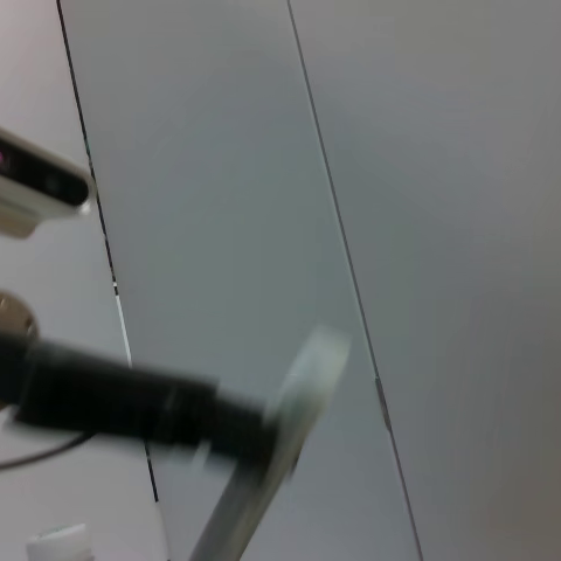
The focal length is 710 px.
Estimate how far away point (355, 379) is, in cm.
66.3
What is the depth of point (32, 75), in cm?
91.8
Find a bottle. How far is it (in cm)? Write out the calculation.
Pixel: (67, 542)
Edge pixels: (27, 542), (90, 542)
Apparent size = 90 - 27 = 63 px
Real size ~ 3.2 cm
Distance from the camera = focal length * real size / apparent size = 710 * 3.2 / 63 = 36.1 cm
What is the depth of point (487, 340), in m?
0.565
